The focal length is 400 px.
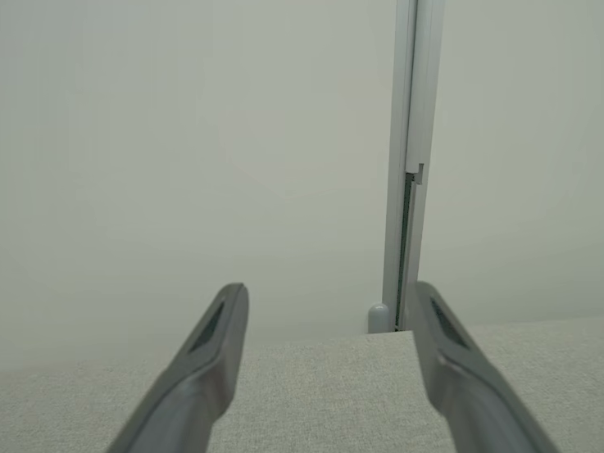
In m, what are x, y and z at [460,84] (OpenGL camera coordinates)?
(0.255, 0.226, -0.634)

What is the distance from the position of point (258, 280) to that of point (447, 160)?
15.21 inches

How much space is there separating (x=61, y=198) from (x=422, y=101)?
1.945ft

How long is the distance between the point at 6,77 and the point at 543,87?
81.7cm

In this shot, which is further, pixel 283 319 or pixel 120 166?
pixel 283 319

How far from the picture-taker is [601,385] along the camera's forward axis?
30.9 cm

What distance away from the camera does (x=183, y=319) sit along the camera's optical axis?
2.414 ft

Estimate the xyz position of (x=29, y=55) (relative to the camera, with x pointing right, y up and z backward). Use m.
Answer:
(-0.382, 0.241, -0.610)

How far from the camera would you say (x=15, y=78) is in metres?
0.62

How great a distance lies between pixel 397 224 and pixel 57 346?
653mm

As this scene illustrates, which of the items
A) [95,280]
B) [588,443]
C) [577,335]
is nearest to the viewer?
[588,443]

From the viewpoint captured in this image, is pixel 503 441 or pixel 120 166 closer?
pixel 503 441

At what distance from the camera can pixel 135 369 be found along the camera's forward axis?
0.39 meters

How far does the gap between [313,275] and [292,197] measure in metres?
0.15

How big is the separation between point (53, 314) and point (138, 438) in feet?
2.58

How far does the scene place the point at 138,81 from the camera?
0.63 meters

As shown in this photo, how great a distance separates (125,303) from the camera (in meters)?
0.72

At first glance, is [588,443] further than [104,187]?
No

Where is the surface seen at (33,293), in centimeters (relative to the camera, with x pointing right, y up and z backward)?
(-45.7, -11.5, -70.9)

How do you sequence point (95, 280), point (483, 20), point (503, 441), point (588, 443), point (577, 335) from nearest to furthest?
point (503, 441) < point (588, 443) < point (577, 335) < point (483, 20) < point (95, 280)

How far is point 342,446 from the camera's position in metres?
0.27

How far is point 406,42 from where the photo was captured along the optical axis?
0.63m

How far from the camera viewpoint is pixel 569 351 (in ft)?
1.20
